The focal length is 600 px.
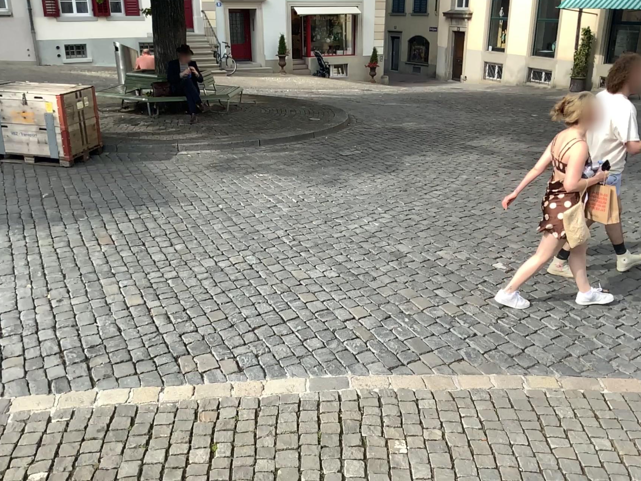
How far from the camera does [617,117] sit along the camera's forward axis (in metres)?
4.54

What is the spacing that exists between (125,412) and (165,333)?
2.75ft

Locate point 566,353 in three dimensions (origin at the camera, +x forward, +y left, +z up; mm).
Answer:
(4046, -1671, -766)

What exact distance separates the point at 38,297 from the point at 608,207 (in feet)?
14.1

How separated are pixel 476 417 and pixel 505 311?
1.36 m

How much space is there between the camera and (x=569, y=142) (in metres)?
4.13

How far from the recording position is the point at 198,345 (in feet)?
13.3

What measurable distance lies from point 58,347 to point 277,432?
1.71 meters

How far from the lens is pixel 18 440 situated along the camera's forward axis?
3.15 m

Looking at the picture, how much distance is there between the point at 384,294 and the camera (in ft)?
15.7

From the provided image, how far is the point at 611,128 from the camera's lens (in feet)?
15.0

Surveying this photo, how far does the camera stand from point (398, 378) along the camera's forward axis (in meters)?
3.76

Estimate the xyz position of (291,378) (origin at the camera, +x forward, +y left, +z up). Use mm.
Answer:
(3745, 181, -862)

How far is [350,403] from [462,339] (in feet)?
3.62

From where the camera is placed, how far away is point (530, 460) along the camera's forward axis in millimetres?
3037

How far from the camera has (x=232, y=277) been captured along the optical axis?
4.96 m

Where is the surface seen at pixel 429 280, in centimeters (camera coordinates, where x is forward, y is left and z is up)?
(499, -91, -33)

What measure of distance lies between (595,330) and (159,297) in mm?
3241
